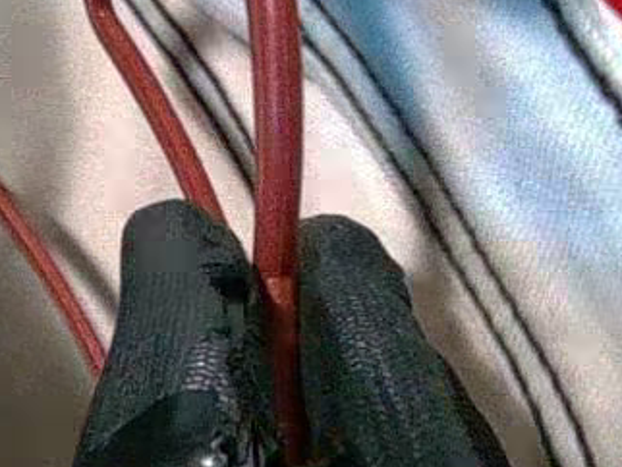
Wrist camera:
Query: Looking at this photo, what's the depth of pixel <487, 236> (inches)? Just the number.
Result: 4.7
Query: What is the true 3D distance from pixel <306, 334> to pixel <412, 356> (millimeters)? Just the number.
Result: 10
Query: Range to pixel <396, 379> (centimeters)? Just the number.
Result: 6.9
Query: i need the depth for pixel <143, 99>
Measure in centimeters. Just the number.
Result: 12.7
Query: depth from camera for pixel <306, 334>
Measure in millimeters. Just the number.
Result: 77
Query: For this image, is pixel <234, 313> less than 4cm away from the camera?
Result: No.
